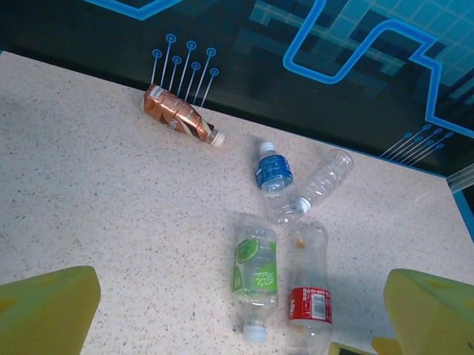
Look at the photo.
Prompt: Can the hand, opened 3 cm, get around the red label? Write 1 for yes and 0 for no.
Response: 0

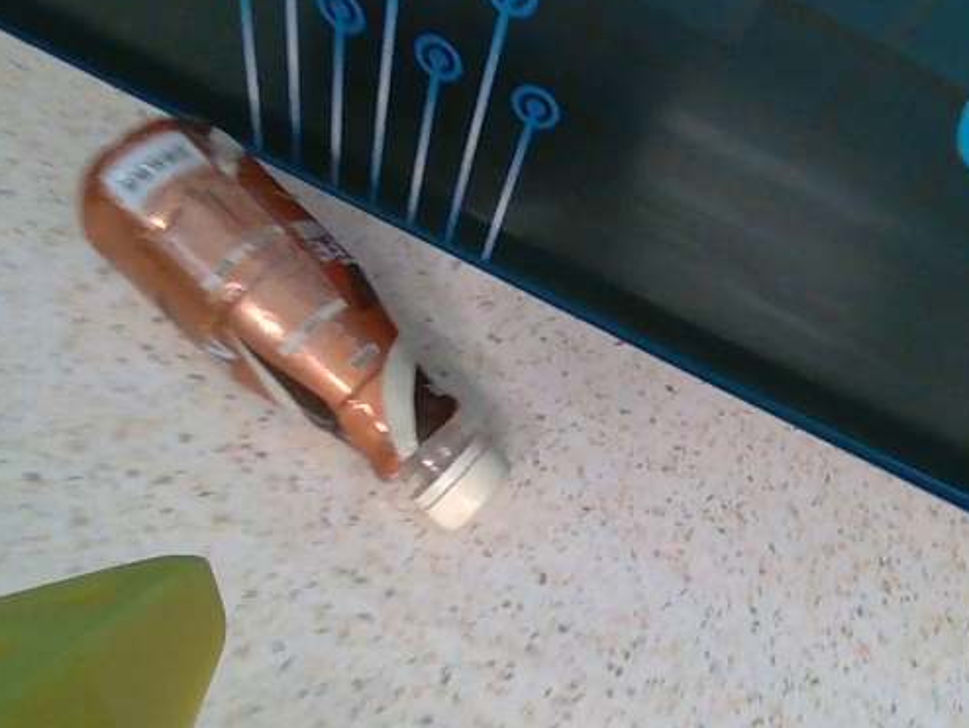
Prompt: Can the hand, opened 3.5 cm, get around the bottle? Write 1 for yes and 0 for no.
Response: 0

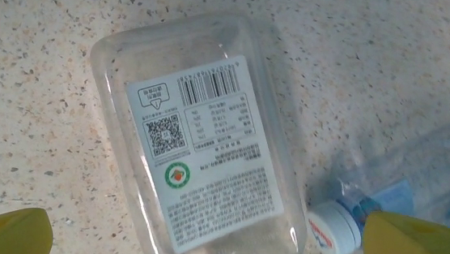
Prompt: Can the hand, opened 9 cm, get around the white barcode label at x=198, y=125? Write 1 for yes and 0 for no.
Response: 1

